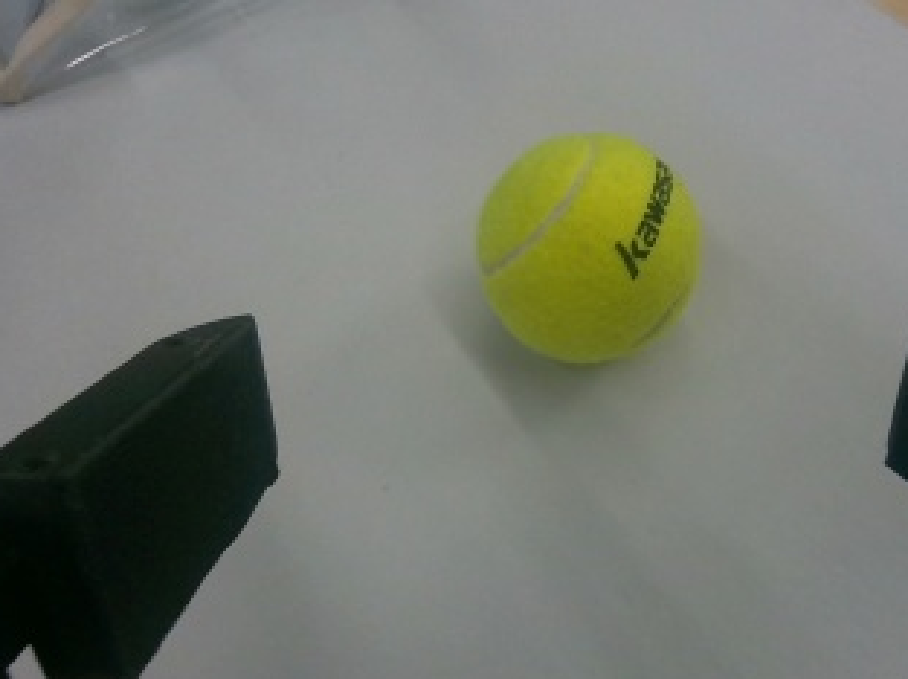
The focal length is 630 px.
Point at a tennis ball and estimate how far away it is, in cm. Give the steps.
Pixel: (590, 219)
Opposite edges: (587, 134), (587, 361)
Apparent size = 361 - 134 = 227 px
True size ≈ 6.1 cm
Depth = focal length · true size / apparent size = 630 · 6.1 / 227 = 16.9 cm
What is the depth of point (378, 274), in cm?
22.2
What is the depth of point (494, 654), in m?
0.166
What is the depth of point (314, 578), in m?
0.175
